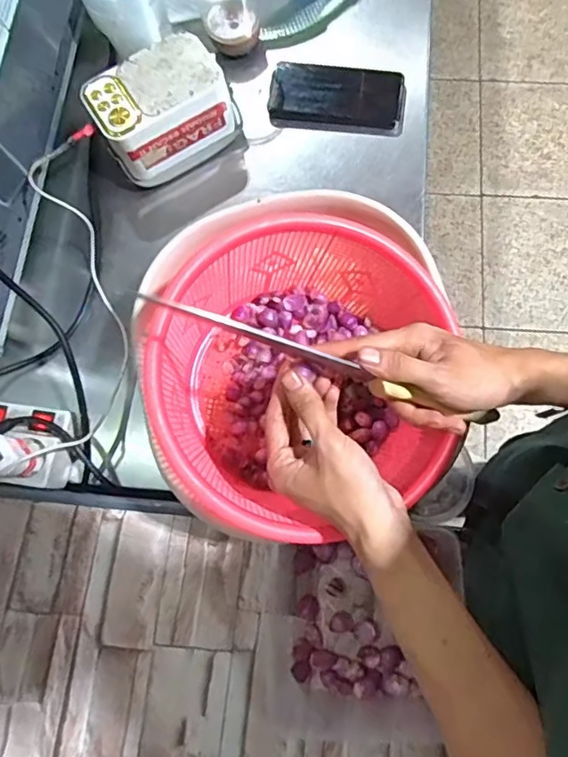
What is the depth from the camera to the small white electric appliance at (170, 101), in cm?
64.4
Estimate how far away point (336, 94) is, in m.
0.69
